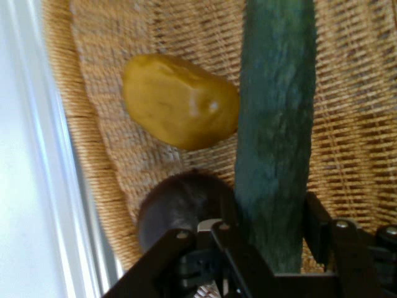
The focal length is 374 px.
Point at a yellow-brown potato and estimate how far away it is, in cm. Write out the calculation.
Pixel: (178, 100)
Edge pixels: (161, 140), (196, 65)
Size in pixels = sqrt((196 - 161)^2 + (140 - 65)^2) = 83 px
True size ≈ 6.0 cm
Depth = focal length * true size / size in pixels = 374 * 6.0 / 83 = 27.0 cm
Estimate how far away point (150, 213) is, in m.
0.26
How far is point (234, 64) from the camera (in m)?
0.28
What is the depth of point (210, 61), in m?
0.29
